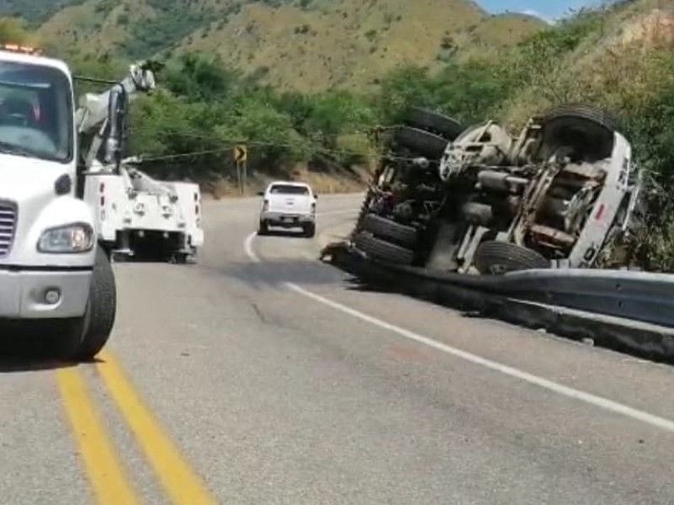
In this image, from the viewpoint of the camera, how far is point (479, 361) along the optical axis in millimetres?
11258

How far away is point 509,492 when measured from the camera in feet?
20.5

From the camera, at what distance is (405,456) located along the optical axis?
7.01m

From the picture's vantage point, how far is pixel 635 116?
20000mm

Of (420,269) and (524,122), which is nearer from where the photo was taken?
(420,269)

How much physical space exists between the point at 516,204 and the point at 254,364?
7961 mm

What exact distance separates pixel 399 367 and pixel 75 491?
5065 millimetres

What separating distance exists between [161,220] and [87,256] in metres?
15.6

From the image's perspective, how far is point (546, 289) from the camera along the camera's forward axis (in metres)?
14.2

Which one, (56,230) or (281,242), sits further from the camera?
(281,242)

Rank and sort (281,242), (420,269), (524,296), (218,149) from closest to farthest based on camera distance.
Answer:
(524,296) < (420,269) < (281,242) < (218,149)

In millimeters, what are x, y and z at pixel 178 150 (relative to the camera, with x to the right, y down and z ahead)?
(-8481, -5467, 64000)

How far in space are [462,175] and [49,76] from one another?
9139 mm

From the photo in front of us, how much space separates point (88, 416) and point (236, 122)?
6278 cm

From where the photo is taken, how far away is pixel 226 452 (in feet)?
22.7

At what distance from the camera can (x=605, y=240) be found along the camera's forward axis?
54.0 feet

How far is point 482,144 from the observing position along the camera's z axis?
18453 millimetres

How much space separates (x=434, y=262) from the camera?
18.8 meters

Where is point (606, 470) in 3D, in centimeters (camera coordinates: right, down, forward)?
(154, 125, 685)

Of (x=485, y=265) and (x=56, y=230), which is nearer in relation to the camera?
(x=56, y=230)

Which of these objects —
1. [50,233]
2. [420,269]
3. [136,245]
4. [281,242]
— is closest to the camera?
[50,233]

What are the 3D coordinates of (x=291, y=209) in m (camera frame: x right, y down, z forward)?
(-1.43, -1.38, 38.09)

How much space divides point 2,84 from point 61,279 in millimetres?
2248
